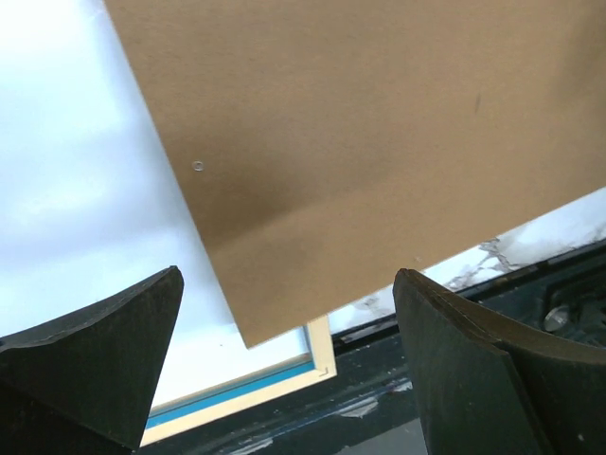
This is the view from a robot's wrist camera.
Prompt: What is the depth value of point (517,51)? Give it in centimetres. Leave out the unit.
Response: 20.7

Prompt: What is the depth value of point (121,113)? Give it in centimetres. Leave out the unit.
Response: 17.1

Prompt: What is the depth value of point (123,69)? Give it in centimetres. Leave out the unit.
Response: 16.3

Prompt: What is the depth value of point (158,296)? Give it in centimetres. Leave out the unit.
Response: 12.4

